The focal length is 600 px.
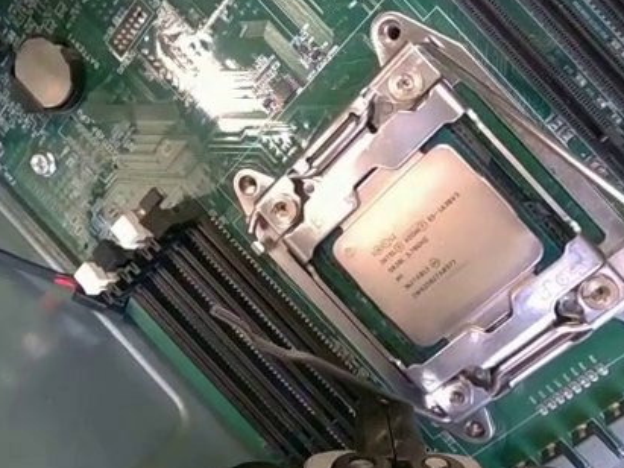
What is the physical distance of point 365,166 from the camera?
15.5cm

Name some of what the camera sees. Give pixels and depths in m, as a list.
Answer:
- green board [154, 94]: 0.178 m

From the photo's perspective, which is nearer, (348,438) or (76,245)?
(348,438)

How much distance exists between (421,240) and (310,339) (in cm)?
4.7

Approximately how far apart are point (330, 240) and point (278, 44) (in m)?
0.054

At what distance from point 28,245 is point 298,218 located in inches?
3.58

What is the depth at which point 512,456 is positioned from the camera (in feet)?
0.545

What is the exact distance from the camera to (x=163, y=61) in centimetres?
17.4

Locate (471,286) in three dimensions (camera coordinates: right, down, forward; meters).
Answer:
(0.041, 0.014, 0.152)

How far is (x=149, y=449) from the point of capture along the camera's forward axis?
17.1cm

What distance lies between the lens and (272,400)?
18.4 centimetres

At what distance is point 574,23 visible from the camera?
5.38 inches

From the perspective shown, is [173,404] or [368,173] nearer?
[368,173]

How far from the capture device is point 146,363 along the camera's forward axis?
0.191 m

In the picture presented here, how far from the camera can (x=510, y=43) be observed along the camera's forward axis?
0.142 metres

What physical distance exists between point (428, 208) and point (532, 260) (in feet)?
0.094

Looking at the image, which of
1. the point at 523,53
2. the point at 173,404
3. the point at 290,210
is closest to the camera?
the point at 523,53

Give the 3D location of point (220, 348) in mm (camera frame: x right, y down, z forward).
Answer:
(-28, 36, 185)
